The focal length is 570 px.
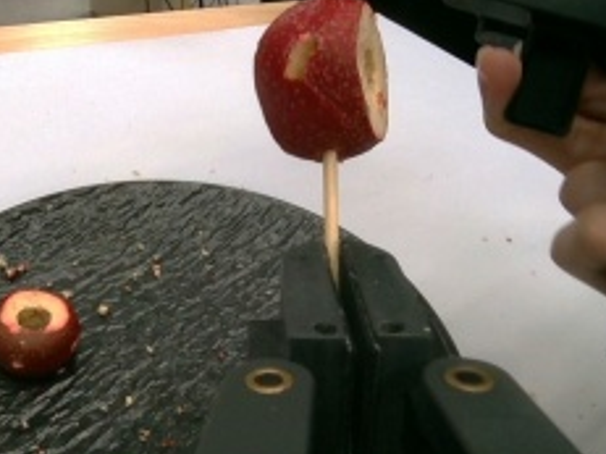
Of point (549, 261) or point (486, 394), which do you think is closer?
point (486, 394)

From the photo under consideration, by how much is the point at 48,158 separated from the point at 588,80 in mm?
255

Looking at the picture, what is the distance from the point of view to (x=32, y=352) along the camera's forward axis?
0.590ft

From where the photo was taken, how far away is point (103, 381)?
0.629ft

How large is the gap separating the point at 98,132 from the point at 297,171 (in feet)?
0.387

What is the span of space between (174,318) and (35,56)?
26.4cm

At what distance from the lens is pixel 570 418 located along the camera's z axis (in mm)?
231

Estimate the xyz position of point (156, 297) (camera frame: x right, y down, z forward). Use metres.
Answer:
(-0.059, 0.029, 0.226)

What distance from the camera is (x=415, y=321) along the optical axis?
0.247 ft

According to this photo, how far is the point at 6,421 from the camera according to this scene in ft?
0.562

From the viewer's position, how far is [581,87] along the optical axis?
0.153m

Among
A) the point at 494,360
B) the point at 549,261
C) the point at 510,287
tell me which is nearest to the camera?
the point at 494,360

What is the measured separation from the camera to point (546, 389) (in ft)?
0.791

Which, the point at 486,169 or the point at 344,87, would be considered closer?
the point at 344,87

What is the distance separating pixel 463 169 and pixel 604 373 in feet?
0.526

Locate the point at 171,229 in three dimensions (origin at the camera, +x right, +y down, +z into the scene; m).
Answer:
(-0.059, 0.001, 0.253)

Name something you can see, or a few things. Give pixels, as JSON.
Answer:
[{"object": "thin wooden skewer", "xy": [329, 206]}]

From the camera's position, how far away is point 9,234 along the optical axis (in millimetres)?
223
